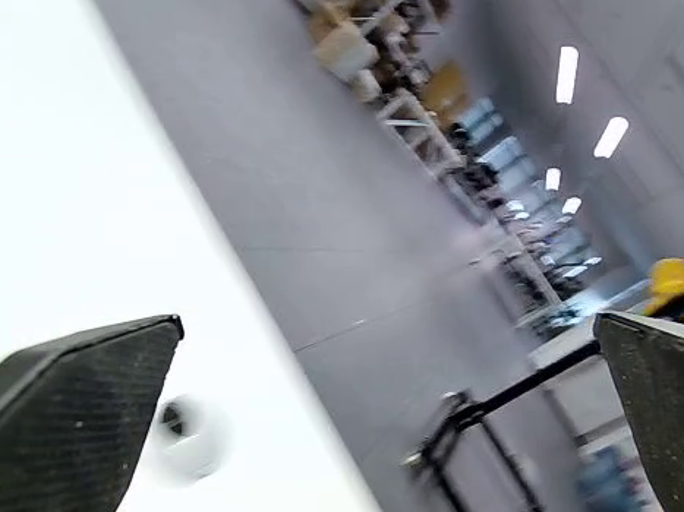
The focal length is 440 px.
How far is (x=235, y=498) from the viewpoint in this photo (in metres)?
0.27

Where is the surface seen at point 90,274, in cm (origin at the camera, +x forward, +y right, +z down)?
(30.3, -16.2, 1.3)

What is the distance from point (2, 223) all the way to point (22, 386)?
0.899 ft

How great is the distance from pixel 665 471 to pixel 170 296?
0.33m

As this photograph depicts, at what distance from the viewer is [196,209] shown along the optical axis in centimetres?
43.8

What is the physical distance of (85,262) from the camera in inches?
12.10

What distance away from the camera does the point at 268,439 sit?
1.062 feet

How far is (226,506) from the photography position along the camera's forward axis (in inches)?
10.40

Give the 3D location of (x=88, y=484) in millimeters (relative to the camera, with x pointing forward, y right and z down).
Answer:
(72, -41, 37)

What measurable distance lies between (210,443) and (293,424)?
0.08 metres

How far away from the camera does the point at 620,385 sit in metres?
0.09

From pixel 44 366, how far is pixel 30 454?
0.037ft

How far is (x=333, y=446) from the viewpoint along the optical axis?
1.218ft

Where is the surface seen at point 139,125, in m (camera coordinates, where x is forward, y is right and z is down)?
(0.453, -0.189, -0.121)

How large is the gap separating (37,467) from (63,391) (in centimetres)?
1.0

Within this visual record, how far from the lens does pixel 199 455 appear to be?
0.27 m

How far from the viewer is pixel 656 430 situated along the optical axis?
0.231 feet

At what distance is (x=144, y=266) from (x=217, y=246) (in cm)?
9.0
